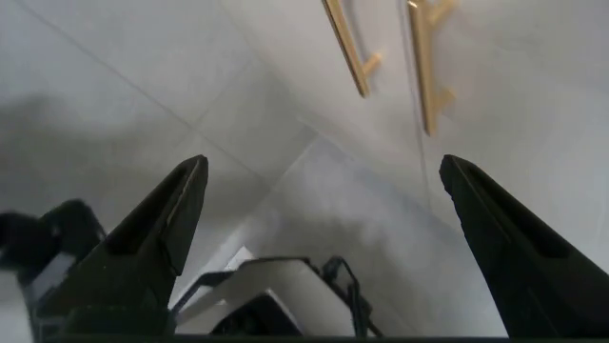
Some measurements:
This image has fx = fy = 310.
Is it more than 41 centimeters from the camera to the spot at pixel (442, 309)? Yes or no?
Yes
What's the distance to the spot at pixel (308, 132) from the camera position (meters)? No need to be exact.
0.94 meters
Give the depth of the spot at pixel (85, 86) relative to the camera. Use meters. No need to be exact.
0.51 meters
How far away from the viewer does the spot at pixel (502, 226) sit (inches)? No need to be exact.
4 inches
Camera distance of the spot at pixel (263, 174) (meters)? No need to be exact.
0.92 meters
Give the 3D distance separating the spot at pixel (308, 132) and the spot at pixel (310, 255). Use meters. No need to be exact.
0.36 meters
